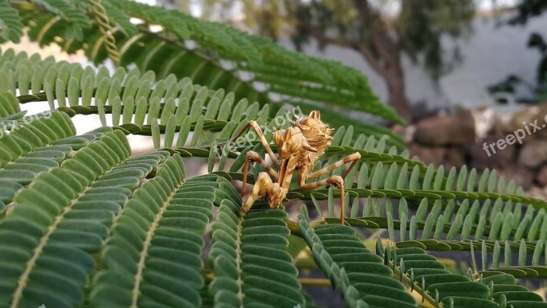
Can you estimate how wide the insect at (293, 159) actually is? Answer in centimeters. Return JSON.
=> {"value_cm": 2.5}
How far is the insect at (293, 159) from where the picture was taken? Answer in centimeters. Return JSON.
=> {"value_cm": 14.9}
